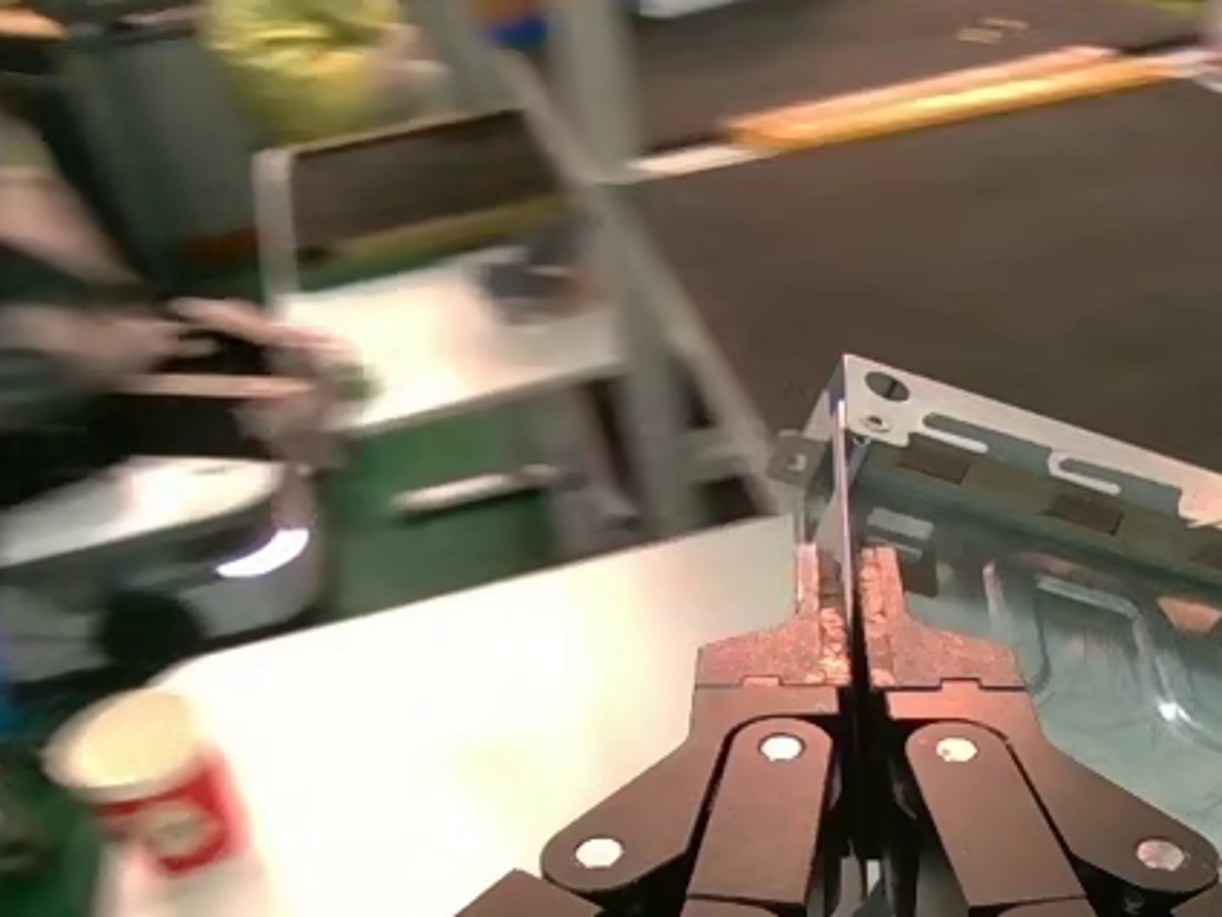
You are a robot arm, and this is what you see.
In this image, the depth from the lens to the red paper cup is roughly 749 mm.
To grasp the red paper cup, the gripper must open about 82 mm.
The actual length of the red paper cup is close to 125 mm.
